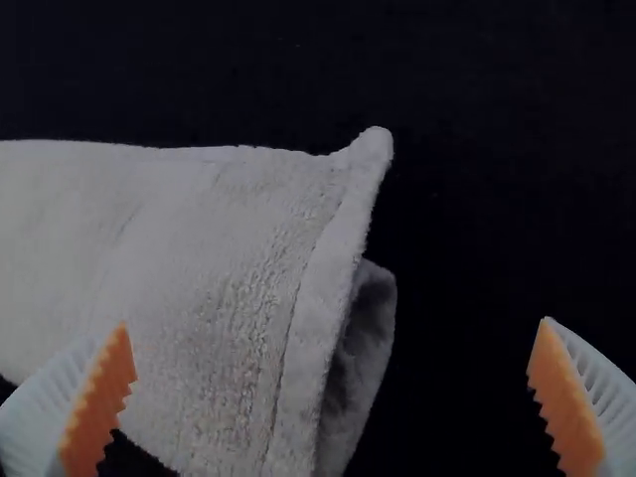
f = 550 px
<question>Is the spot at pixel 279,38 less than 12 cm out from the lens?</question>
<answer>no</answer>
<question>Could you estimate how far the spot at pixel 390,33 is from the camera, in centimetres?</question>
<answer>19.4 cm</answer>
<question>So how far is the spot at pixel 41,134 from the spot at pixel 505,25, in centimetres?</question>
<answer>23.1 cm</answer>
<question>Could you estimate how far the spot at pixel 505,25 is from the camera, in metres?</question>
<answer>0.179 m</answer>
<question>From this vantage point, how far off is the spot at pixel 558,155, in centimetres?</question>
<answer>15.7 cm</answer>
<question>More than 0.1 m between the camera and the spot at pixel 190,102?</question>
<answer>yes</answer>
